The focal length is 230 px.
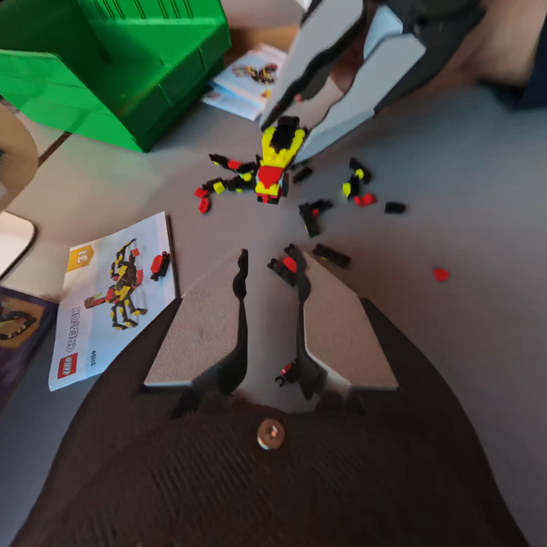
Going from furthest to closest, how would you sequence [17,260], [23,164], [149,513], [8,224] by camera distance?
[8,224] > [17,260] > [23,164] > [149,513]

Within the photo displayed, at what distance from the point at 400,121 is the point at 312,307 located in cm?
24.5

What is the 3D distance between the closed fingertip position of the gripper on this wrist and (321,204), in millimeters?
73

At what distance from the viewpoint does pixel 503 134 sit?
0.201 m

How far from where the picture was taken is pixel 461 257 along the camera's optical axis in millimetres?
163

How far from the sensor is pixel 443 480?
0.044 m

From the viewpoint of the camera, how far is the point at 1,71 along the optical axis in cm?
25.9

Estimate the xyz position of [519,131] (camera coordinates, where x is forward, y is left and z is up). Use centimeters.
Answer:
(20.0, -21.4, 12.3)

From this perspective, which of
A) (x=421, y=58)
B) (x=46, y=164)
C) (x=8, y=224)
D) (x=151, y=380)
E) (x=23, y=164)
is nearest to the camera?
(x=151, y=380)

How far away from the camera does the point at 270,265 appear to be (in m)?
0.181

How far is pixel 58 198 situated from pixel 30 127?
0.702 feet

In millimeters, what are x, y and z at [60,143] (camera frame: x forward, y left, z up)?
(330, 306, 187)

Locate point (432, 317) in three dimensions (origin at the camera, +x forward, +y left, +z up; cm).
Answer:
(15.0, -10.4, -2.9)

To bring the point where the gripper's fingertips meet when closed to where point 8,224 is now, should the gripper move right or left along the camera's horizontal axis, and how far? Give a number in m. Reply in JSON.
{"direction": "left", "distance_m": 0.305}

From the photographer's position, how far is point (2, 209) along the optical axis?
197mm

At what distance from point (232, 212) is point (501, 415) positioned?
231 mm

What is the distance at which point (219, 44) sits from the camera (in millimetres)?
294

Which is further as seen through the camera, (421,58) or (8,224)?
(8,224)

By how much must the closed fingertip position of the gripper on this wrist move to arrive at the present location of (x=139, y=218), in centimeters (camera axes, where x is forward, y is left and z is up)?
(8.5, 13.8, 4.2)

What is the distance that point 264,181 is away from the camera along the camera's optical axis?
0.534 ft

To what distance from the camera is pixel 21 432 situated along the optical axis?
0.538ft

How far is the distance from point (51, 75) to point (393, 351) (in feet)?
1.163

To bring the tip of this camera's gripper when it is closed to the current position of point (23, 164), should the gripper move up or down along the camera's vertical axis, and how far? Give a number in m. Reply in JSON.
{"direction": "up", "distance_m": 0.084}

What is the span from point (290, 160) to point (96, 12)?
1.566ft

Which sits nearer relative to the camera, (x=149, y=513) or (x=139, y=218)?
(x=149, y=513)

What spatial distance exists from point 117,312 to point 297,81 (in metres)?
0.224

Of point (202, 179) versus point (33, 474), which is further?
point (202, 179)
